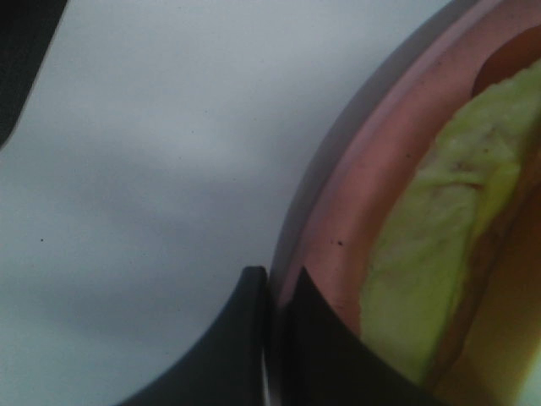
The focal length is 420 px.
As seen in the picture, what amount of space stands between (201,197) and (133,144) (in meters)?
0.043

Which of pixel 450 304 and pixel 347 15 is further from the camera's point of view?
pixel 347 15

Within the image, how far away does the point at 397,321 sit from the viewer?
123mm

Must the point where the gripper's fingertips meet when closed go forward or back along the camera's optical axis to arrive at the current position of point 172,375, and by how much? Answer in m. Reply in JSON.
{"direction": "back", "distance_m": 0.053}

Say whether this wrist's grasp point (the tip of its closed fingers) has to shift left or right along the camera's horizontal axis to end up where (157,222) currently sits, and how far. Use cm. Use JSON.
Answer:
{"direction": "left", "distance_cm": 5.9}

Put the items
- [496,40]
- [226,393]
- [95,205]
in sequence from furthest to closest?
1. [95,205]
2. [496,40]
3. [226,393]

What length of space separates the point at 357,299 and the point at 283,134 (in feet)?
0.390

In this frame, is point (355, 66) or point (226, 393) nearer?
point (226, 393)

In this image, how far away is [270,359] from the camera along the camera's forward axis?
3.96 inches

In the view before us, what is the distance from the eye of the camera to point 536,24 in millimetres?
113

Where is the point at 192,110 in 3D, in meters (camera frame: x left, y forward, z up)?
(0.038, 0.206, 0.037)

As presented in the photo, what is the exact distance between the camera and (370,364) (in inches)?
2.81

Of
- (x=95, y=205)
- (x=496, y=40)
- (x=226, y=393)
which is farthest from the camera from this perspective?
(x=95, y=205)

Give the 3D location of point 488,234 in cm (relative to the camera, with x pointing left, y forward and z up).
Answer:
(-6.3, 12.2, -1.4)

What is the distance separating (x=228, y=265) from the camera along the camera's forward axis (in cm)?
23.9

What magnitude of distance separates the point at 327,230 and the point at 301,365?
0.161ft

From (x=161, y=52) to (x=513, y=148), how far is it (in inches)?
5.87

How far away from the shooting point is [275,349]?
3.91 inches

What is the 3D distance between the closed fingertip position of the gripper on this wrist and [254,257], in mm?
122

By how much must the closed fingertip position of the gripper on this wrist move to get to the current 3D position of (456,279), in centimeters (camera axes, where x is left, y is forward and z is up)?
(-5.3, 0.2, 0.5)

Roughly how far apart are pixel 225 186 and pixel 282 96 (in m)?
0.056

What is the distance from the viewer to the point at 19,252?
0.204 metres

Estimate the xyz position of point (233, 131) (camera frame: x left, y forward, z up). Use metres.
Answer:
(0.019, 0.215, 0.028)

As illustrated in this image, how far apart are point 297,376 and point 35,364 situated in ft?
0.665

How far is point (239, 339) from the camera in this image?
0.260ft

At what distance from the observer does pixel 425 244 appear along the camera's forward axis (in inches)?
4.69
